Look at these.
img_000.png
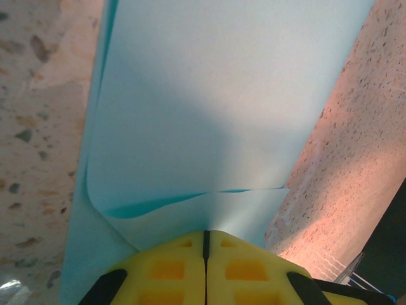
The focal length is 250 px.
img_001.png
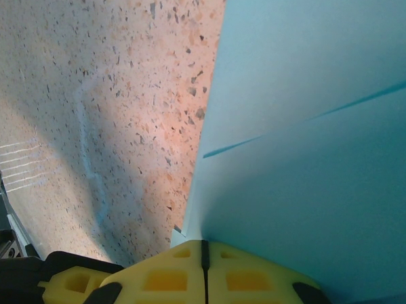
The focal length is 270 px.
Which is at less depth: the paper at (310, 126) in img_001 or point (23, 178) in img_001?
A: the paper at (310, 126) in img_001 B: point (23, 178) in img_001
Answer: A
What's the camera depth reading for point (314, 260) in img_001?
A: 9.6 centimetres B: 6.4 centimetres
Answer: B
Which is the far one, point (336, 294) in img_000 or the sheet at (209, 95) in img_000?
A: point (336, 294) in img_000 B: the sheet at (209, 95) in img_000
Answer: A
